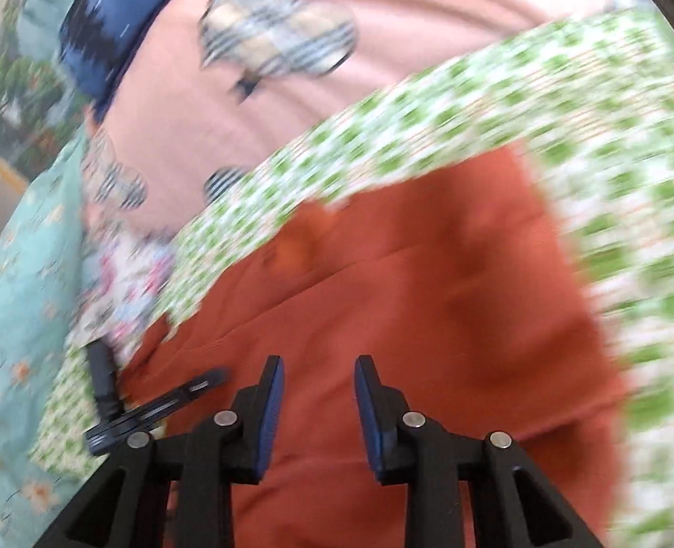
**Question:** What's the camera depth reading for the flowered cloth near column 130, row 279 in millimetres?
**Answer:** 598 mm

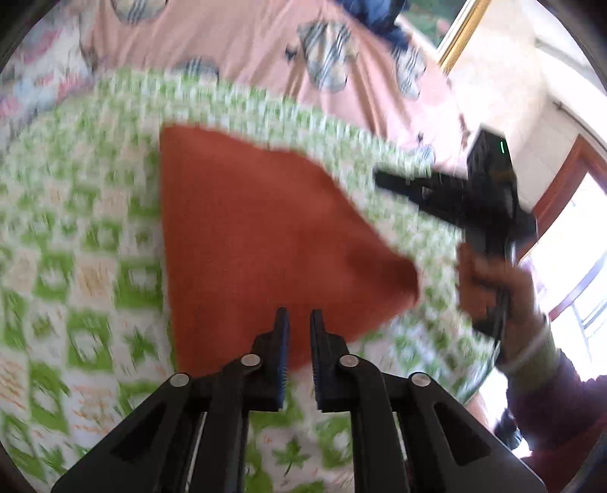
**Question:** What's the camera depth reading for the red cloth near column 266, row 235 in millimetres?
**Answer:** 201 mm

